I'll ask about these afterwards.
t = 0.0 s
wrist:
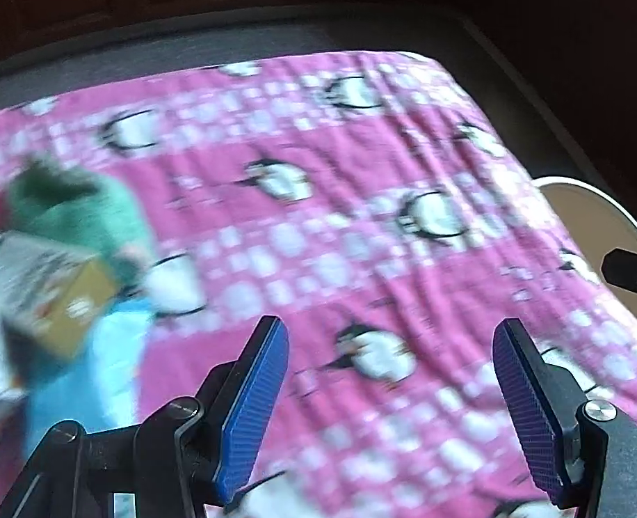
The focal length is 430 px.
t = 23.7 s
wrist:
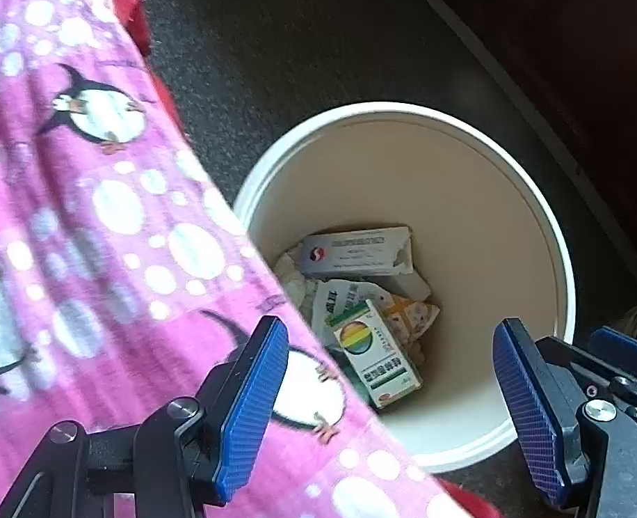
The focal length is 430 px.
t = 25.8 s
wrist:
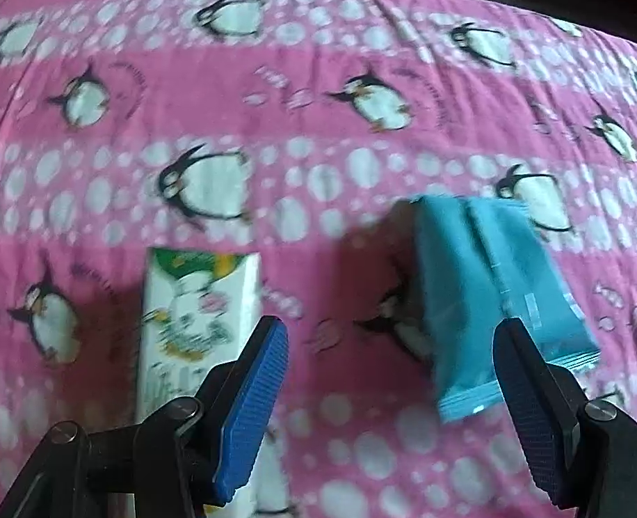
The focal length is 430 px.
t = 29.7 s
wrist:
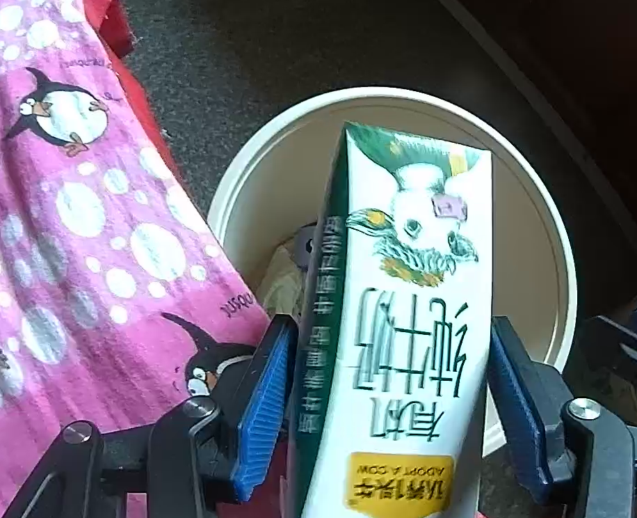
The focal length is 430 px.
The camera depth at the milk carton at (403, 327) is 10.1 cm.
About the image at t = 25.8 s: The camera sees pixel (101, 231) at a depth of 21.1 cm.
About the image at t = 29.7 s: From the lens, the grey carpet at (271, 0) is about 86.8 cm away.
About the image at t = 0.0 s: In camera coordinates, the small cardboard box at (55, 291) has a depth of 17.9 cm.
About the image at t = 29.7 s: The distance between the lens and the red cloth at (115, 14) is 26.9 cm.
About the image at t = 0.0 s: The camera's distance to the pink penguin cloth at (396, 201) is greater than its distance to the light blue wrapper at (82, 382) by 12.8 cm.
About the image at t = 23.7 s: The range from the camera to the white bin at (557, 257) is 31.3 cm.
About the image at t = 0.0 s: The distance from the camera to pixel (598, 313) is 26.1 cm.
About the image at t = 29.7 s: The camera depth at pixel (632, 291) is 82.1 cm.
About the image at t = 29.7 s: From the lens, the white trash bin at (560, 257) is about 29.5 cm away.
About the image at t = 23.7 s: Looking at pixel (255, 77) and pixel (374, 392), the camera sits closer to pixel (374, 392).
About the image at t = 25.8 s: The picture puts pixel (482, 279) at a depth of 17.2 cm.
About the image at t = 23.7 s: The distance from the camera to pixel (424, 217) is 43.3 cm.
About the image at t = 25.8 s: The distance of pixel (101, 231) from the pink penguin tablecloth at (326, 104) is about 15.0 cm.
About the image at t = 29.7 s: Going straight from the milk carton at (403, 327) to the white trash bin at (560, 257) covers 25.6 cm.
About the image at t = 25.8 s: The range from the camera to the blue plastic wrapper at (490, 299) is 16.7 cm.
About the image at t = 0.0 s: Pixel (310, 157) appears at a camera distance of 31.6 cm.
